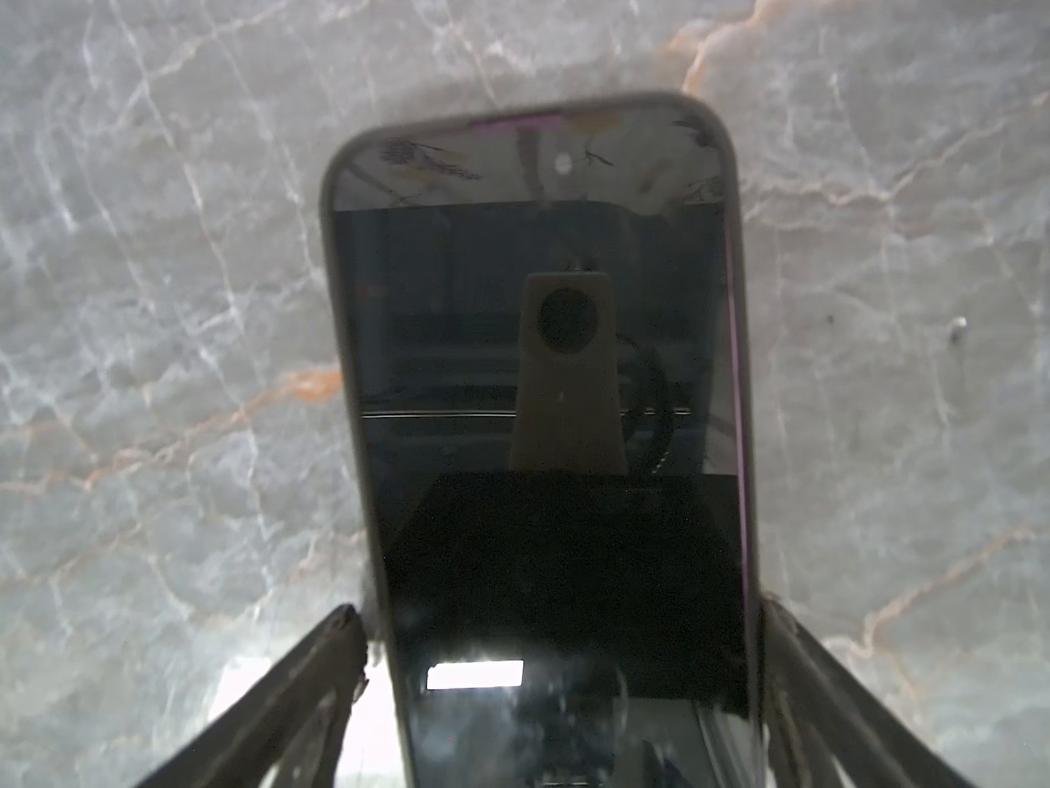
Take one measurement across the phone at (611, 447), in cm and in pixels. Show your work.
Real span ≈ 7.7 cm
Opposite edges: (358, 469), (749, 436)
Apparent span = √((749 − 358)² + (469 − 436)²) = 392 px
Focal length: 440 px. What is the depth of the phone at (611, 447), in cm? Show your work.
Distance from the camera = focal length × real span / apparent span = 440 × 7.7 / 392 = 8.6 cm
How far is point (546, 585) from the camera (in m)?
0.090
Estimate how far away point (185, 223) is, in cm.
9.0
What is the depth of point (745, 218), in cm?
9.0
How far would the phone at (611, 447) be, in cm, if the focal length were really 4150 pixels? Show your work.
Distance from the camera = focal length × real span / apparent span = 4150 × 7.7 / 392 = 81.5 cm
